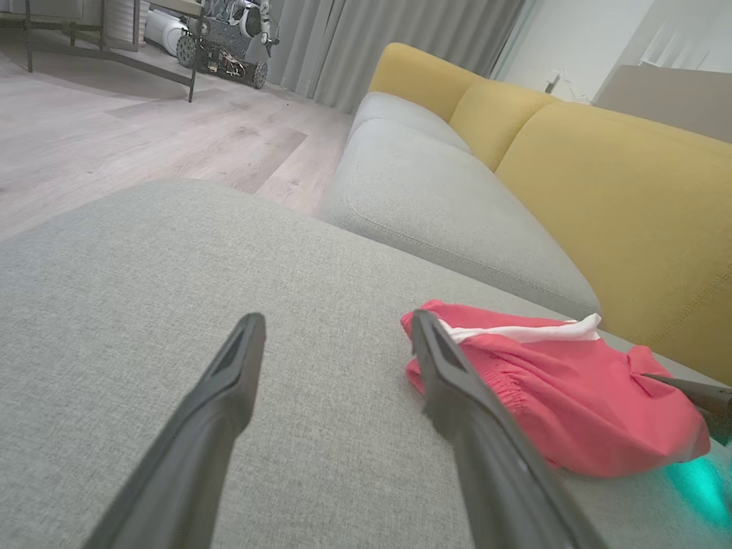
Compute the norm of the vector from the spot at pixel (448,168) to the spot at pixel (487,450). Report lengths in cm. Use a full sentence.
Measured point to point, the spot at pixel (448,168) and the spot at pixel (487,450) are 105.5 centimetres apart.
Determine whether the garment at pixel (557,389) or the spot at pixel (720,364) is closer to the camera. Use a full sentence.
Of the garment at pixel (557,389) and the spot at pixel (720,364), the lower depth value goes to the garment at pixel (557,389).
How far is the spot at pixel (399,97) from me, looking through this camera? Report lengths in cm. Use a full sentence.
In camera coordinates, the spot at pixel (399,97) has a depth of 269.4 centimetres.
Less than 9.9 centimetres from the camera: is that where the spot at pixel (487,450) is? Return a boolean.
true
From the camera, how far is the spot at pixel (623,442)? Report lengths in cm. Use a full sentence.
From the lens, the spot at pixel (623,442) is about 23.4 centimetres away.
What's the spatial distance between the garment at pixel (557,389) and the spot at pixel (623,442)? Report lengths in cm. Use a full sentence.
The actual distance between the garment at pixel (557,389) and the spot at pixel (623,442) is close to 5.2 centimetres.
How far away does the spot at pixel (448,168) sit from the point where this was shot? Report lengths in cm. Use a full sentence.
The spot at pixel (448,168) appears at a camera distance of 105.0 centimetres.
